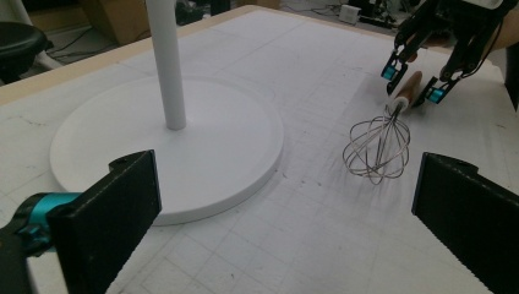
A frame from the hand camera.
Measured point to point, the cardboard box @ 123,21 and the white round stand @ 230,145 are 207.6 centimetres apart.
